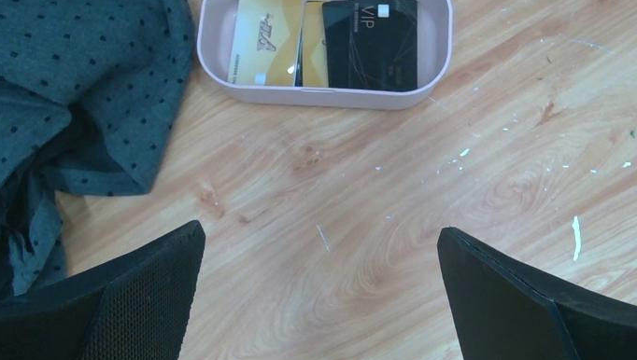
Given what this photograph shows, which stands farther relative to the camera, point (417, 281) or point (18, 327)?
point (417, 281)

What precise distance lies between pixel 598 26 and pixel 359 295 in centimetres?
29.6

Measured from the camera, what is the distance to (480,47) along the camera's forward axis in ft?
1.096

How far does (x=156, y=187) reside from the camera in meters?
0.338

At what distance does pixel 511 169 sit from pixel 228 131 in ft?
0.763

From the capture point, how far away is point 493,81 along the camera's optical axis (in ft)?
1.080

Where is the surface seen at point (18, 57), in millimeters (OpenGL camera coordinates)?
(-195, 80, -261)

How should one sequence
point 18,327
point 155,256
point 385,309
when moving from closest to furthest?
point 18,327
point 155,256
point 385,309

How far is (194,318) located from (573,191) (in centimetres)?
31.6

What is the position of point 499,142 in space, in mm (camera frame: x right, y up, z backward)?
(145, 30, -322)

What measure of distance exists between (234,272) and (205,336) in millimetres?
55

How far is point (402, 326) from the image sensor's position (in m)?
0.308

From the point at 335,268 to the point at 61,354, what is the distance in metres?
0.258

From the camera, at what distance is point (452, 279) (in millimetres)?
132

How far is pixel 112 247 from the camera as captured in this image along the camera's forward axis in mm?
334

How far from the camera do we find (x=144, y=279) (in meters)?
0.101

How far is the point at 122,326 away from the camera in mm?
90

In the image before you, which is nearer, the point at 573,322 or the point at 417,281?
the point at 573,322

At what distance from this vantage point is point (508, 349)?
0.093m

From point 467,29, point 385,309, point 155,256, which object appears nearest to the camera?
point 155,256

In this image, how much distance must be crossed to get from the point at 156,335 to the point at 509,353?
89mm

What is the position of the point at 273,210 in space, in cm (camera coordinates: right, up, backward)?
(-3.7, -2.5, -32.8)

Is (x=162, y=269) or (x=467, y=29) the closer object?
(x=162, y=269)
